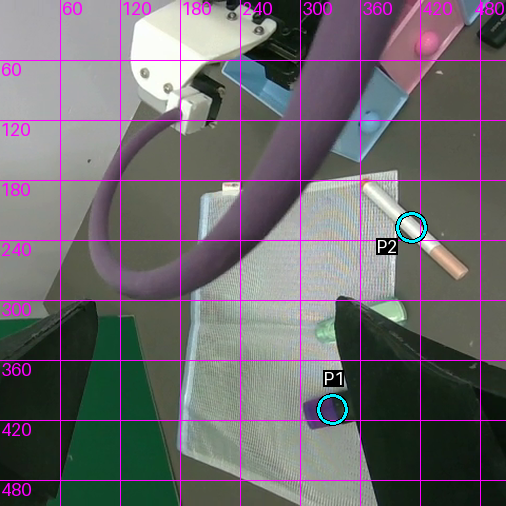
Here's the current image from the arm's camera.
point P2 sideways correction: 17 cm to the right.
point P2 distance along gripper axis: 17 cm.
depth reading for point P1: 38 cm.
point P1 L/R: Right.
